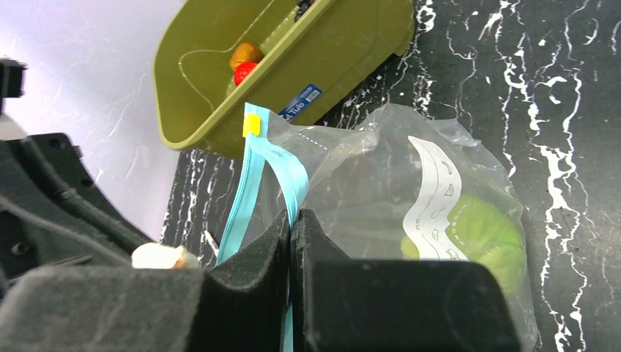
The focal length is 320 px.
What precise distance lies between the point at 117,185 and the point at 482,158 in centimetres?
67.8

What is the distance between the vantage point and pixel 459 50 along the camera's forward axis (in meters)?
0.384

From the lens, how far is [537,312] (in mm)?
279

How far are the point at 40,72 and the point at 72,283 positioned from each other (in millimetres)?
734

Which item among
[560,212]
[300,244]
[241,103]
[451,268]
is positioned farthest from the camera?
[241,103]

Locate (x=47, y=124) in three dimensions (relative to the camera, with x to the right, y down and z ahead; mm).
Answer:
(-481, -100, 573)

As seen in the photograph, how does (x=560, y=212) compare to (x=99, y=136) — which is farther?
(x=99, y=136)

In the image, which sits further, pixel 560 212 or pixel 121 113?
pixel 121 113

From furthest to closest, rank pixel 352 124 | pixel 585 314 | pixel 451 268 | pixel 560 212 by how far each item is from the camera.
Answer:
1. pixel 352 124
2. pixel 560 212
3. pixel 585 314
4. pixel 451 268

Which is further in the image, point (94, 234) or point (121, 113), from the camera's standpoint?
point (121, 113)

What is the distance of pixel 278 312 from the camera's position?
0.097 m

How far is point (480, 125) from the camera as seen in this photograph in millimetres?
349

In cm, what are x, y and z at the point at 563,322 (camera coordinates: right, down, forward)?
(21.5, 12.2, 26.7)

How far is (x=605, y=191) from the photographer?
0.271 meters

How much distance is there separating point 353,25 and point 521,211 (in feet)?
0.851

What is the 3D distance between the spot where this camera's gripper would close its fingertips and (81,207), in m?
0.128

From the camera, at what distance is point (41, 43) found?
566 millimetres

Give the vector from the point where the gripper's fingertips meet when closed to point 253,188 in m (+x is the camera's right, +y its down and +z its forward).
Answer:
(-0.025, -0.012, 0.036)

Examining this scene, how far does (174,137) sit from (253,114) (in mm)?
318

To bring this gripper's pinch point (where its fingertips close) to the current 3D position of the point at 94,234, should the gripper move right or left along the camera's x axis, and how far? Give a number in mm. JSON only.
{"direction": "left", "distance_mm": 106}

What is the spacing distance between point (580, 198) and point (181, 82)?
1.863 feet

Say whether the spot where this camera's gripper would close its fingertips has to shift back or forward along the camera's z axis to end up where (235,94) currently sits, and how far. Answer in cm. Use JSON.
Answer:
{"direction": "forward", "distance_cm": 21.3}

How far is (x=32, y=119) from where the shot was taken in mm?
558

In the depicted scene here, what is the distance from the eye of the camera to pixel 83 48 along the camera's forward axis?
617 mm

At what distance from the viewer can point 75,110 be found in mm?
606

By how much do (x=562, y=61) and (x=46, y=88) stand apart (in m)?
0.780

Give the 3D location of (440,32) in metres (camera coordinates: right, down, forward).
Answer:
(0.167, -0.188, 0.405)
